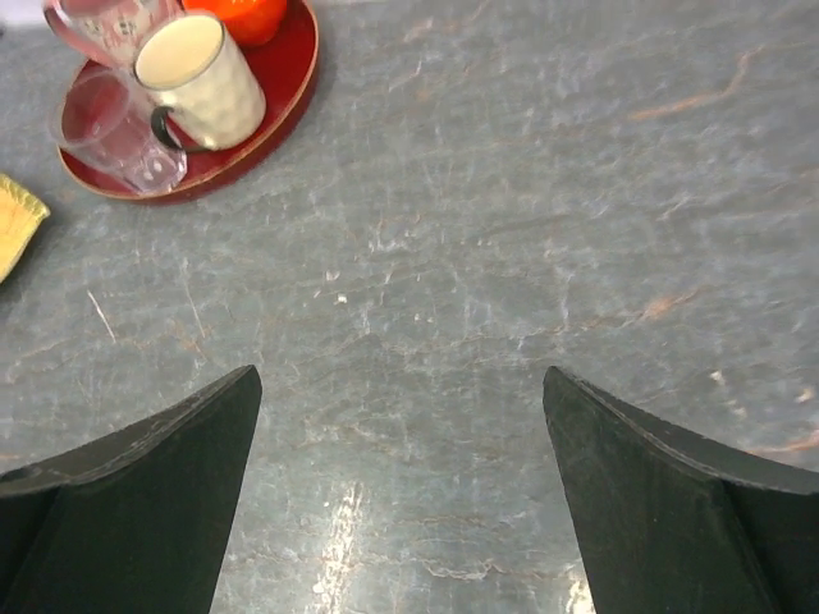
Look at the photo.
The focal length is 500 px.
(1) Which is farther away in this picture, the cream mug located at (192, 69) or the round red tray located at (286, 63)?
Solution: The round red tray, by depth.
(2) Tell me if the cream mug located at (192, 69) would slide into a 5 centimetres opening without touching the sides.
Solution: Nope
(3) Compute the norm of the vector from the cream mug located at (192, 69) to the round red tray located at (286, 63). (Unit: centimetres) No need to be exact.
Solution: 12 centimetres or so.
